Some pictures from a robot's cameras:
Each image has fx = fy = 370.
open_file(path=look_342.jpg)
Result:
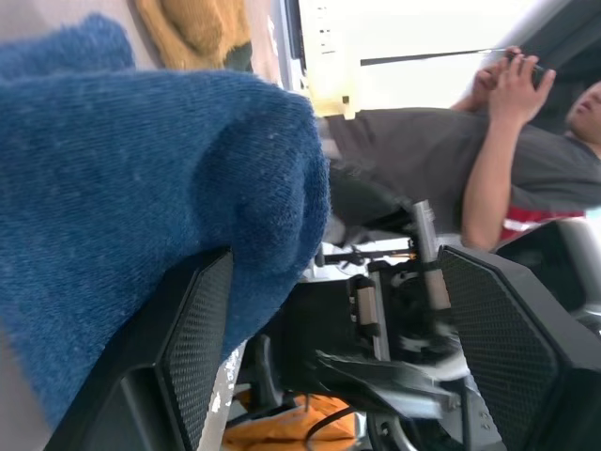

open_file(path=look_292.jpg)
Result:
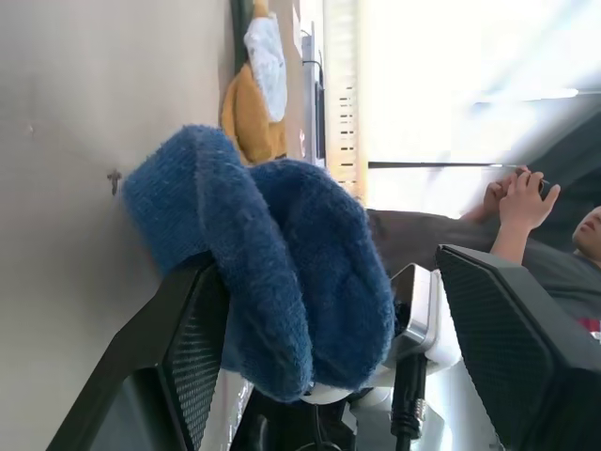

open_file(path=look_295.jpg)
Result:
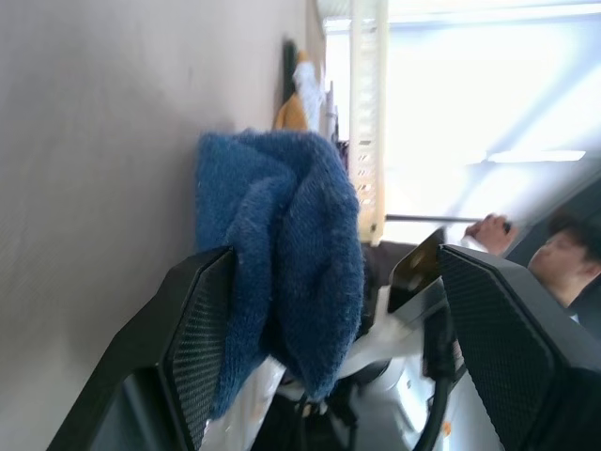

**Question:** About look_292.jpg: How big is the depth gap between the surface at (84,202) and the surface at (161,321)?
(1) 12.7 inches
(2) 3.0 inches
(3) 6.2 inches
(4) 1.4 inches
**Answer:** 4

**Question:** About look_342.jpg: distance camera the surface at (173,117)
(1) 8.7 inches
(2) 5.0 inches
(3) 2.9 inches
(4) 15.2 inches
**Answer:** 3

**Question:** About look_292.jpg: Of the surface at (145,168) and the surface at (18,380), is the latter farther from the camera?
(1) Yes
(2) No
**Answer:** 2

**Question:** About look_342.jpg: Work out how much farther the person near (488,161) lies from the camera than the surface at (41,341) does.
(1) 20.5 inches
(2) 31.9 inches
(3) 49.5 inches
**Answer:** 2

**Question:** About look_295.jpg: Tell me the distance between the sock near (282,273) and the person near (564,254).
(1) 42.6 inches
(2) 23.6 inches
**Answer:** 1

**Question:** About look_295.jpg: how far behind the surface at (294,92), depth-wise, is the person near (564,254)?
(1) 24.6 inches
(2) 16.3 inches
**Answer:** 1

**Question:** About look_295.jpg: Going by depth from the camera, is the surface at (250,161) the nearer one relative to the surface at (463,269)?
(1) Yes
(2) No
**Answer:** 2

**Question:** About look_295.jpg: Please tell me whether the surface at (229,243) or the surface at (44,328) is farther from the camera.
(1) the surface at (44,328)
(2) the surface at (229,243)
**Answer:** 2

